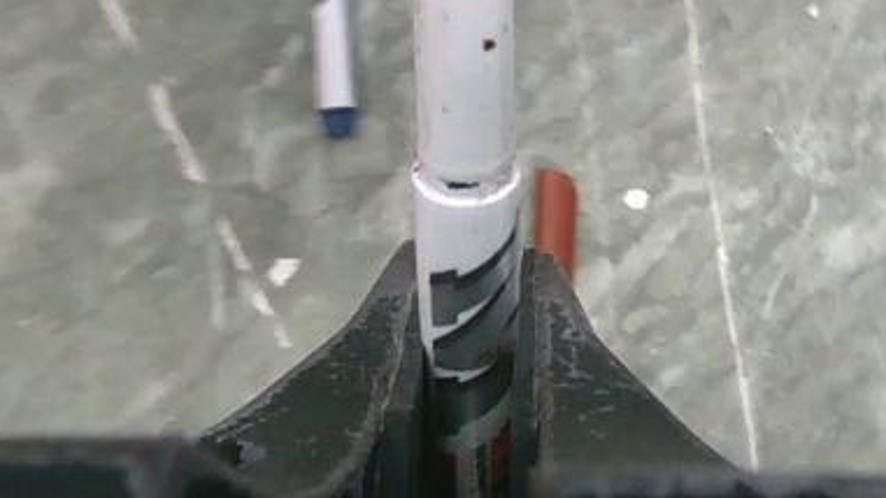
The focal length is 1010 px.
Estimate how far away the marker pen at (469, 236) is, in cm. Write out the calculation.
Actual span ≈ 1.0 cm
Endpoints: (417, 236), (519, 236)
Apparent span = 519 - 417 = 102 px
Distance = focal length * actual span / apparent span = 1010 * 1.0 / 102 = 9.9 cm
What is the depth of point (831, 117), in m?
0.35
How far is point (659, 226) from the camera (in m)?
0.32
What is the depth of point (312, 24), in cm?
30.1
